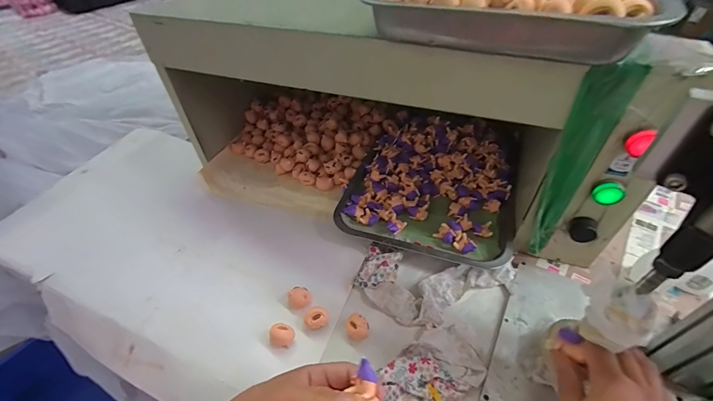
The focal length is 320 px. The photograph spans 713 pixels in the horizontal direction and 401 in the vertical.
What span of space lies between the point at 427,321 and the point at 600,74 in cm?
31.6

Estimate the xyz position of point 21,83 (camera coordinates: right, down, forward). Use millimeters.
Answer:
(-1073, -373, 1035)

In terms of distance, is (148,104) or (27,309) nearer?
(27,309)

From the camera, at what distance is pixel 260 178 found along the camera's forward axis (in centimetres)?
59.9

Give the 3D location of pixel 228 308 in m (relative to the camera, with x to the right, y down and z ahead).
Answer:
(-0.178, 0.149, 0.449)

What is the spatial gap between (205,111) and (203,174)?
0.379 ft

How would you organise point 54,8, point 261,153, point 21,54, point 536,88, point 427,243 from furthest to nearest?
point 54,8
point 21,54
point 261,153
point 427,243
point 536,88

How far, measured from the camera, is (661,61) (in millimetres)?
276

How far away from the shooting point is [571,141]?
1.112 feet

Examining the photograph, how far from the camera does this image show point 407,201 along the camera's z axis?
520 mm

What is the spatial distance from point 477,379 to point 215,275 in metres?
0.37

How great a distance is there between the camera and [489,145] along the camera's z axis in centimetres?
55.8

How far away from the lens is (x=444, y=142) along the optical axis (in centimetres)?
57.3

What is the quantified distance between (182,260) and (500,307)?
0.46 m

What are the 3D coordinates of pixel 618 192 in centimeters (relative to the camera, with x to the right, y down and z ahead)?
(28.6, -0.9, 35.4)

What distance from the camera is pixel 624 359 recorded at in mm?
279

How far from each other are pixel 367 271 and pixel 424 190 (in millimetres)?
170

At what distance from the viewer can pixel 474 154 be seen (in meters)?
0.56

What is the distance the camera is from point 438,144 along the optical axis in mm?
578

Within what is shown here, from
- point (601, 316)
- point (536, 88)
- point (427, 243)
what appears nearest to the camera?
point (601, 316)

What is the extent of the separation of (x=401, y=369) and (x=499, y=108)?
1.013ft

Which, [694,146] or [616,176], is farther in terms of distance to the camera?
[616,176]

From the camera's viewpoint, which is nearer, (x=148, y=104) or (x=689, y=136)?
(x=689, y=136)
